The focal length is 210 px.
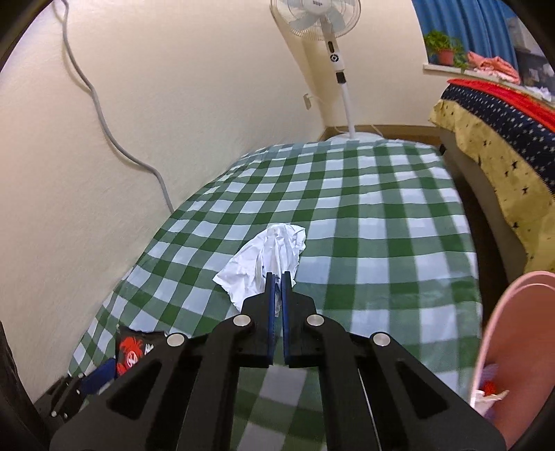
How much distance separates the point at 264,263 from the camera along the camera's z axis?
0.541 feet

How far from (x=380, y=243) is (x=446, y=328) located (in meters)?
0.11

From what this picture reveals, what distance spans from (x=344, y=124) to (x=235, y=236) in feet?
4.31

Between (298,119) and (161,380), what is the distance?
1072mm

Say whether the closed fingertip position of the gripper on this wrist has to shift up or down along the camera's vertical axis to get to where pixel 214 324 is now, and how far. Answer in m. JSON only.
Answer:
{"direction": "down", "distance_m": 0.060}

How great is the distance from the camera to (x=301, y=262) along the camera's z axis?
0.22m

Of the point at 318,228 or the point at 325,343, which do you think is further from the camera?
the point at 318,228

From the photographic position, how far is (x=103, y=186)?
252 mm

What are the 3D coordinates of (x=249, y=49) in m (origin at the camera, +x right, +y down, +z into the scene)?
(-0.095, -0.623, 0.546)

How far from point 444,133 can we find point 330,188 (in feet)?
2.74

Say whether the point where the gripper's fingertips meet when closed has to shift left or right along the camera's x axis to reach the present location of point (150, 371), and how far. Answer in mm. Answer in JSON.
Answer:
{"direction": "left", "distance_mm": 44}

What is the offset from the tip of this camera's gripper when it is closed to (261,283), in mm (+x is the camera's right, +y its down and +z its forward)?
(-13, 6, 29)

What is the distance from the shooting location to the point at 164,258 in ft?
0.93

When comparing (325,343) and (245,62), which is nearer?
(325,343)

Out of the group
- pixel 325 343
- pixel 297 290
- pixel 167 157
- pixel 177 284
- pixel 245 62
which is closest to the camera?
pixel 325 343

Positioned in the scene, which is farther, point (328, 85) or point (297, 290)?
point (328, 85)

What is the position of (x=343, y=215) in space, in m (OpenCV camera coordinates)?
(0.082, -0.015, 0.254)

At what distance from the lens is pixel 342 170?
0.34 meters

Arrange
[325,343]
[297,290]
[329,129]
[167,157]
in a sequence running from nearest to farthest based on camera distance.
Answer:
[325,343]
[297,290]
[167,157]
[329,129]

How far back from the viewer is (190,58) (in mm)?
352

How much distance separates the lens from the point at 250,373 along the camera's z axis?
0.15m

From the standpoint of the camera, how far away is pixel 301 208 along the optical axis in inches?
11.63

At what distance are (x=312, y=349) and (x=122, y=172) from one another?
372 millimetres

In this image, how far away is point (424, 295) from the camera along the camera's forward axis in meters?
0.14

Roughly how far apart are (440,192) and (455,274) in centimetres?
13.4

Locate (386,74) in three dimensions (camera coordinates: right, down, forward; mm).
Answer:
(663, -932, 912)

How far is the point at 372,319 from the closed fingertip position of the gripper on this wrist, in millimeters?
88
